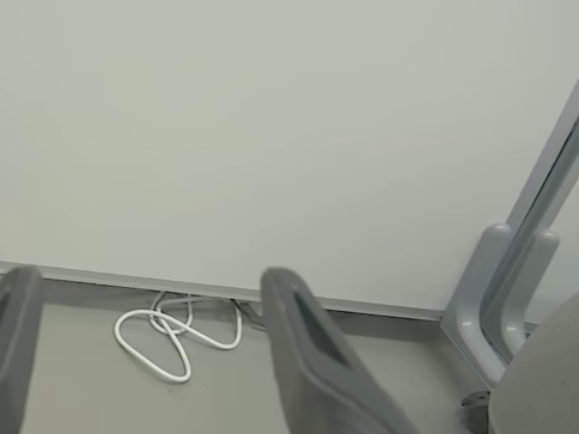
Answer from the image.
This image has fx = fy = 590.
In the comparison between pixel (525, 262) and pixel (383, 98), the closer to the camera is pixel (383, 98).
Pixel (516, 344) has a depth from the camera of 93.9cm.
Measured point to point, pixel (553, 344) and pixel (525, 262) are 31.1cm apart.
Out of pixel (553, 344) and pixel (386, 244), closest to the camera is pixel (553, 344).
The scene depth at pixel (172, 256) is 82.2cm.
The camera sees pixel (49, 175) at a depth of 72.2cm.
distance from pixel (386, 244) to pixel (383, 98) is roughly 22.0cm
